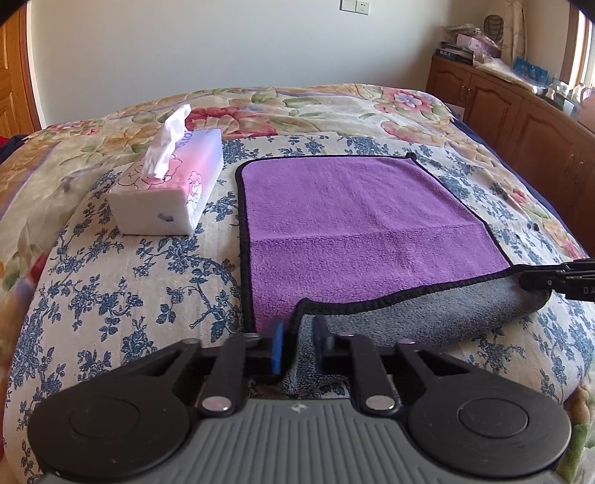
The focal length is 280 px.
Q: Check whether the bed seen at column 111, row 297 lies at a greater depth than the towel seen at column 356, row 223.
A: no
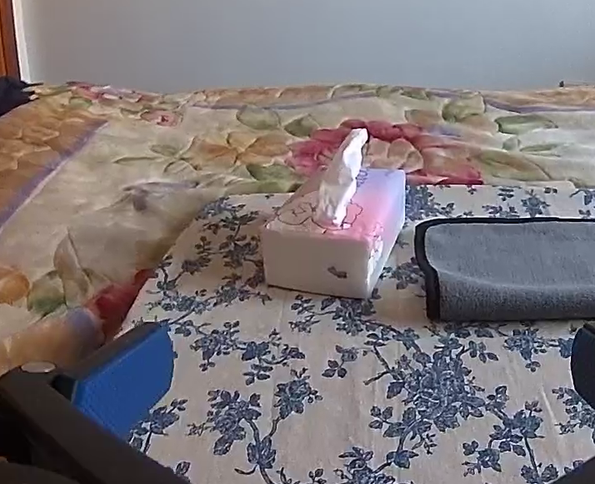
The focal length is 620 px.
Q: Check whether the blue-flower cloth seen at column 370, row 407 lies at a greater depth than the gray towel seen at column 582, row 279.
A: no
